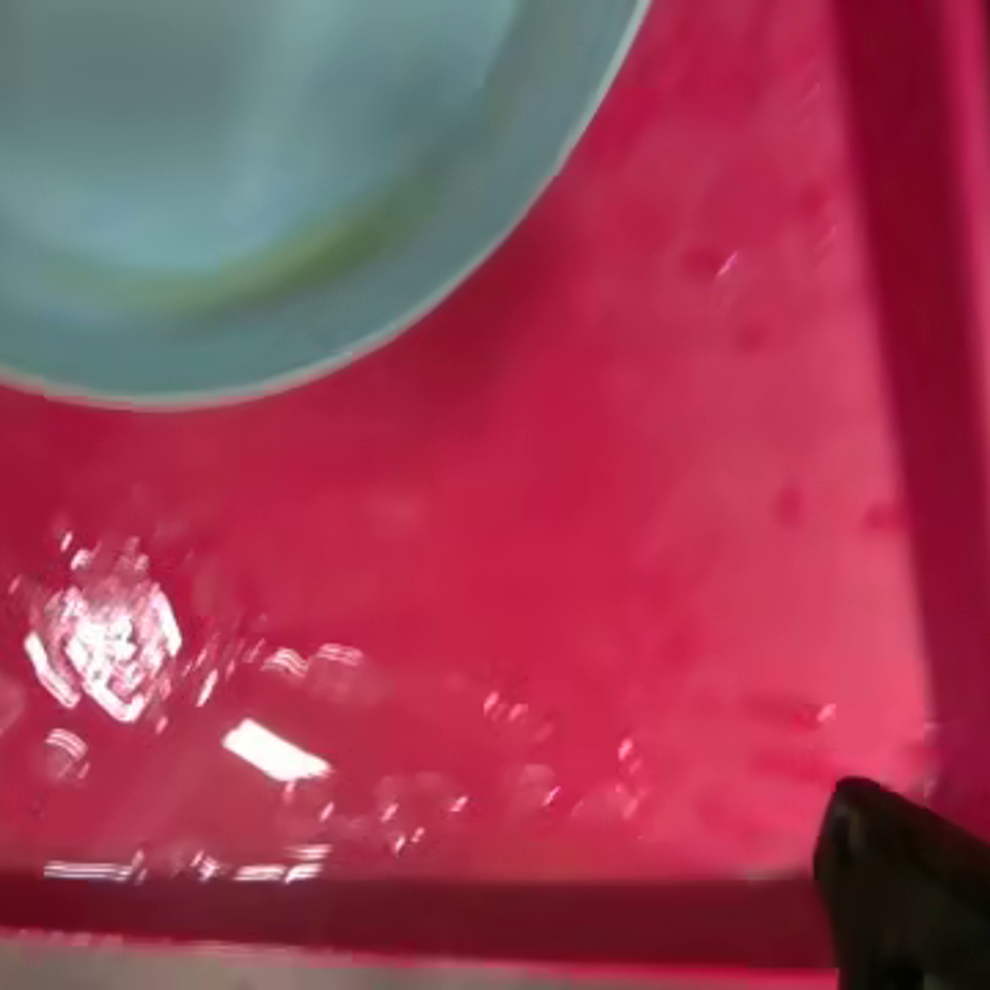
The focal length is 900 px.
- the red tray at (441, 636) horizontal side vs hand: right
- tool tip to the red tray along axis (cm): 8.5
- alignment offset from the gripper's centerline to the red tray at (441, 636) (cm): 1.1 to the right, 3.4 down
